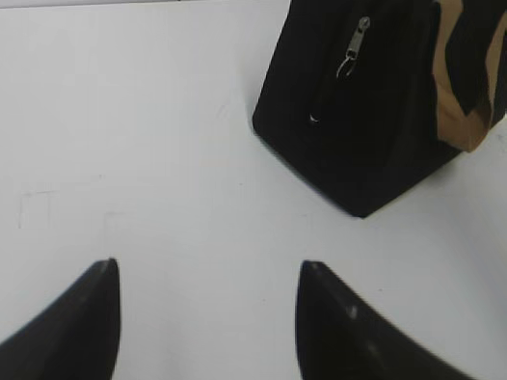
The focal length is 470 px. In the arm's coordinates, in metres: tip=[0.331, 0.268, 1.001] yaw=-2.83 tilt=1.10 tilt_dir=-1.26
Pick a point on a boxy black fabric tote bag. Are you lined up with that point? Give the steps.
Boxy black fabric tote bag: pixel (372, 115)
Going straight down, the gripper lands: below the picture
Offset right in the picture ≈ 0.127 m
Offset up in the picture ≈ 0.217 m
Picture right, in the arm's axes = (cos(yaw), sin(yaw)) = (cos(-2.83), sin(-2.83)) = (-0.952, -0.307)
Picture up, in the arm's axes = (-sin(yaw), cos(yaw)) = (0.307, -0.952)
Move = offset right * picture right + offset up * picture up = 0.127 * (-0.952, -0.307) + 0.217 * (0.307, -0.952) = (-0.054, -0.246) m
Goal = tip + move = (0.331, 0.268) + (-0.054, -0.246) = (0.277, 0.022) m
Distance to move = sqrt((-0.054)^2 + (-0.246)^2) = 0.252 m
Lined up (within 0.02 m)? 0.252 >= 0.02, so no
